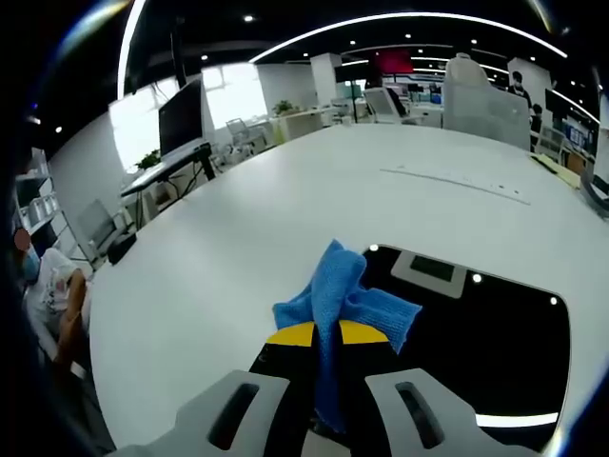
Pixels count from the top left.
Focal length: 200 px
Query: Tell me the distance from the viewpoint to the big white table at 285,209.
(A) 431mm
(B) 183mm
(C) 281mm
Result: C
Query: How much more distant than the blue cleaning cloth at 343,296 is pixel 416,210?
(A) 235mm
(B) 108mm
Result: B
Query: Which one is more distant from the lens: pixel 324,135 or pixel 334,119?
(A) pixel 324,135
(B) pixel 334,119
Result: B
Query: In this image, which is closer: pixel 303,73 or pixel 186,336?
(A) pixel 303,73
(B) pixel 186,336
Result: B
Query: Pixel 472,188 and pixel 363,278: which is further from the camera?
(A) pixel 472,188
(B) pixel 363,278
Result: A
